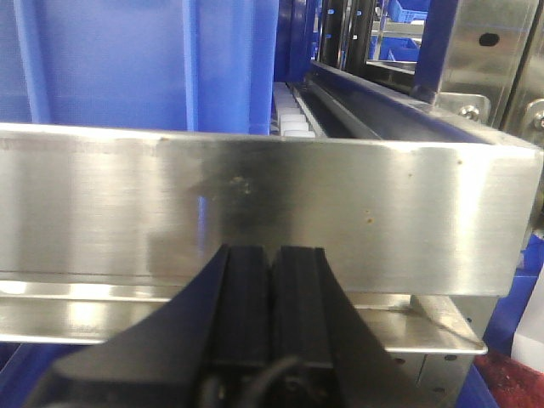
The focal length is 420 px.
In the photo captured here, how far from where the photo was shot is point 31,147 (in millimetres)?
184

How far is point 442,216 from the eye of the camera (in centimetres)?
17.7

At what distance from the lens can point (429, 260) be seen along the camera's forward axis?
7.32 inches

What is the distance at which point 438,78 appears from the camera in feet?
0.907

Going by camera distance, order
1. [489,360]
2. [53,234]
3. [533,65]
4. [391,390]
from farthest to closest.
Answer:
[489,360] → [533,65] → [53,234] → [391,390]

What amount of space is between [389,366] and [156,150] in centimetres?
13.2

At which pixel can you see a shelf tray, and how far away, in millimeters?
(128, 213), 177 millimeters

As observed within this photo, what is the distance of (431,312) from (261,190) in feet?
0.426

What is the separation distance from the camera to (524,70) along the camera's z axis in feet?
0.918

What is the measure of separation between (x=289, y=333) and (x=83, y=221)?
0.405ft

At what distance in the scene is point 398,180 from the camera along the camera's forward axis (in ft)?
0.591

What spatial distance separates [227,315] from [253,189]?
3.89 inches

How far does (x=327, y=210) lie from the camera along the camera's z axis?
0.599 ft

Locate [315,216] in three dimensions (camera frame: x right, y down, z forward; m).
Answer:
(0.023, 0.013, 0.181)

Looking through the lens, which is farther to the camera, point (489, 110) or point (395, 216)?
point (489, 110)

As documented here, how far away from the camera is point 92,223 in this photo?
0.174 metres

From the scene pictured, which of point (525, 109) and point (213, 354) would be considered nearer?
point (213, 354)

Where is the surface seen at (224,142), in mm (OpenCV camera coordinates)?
(-15, -18, 168)
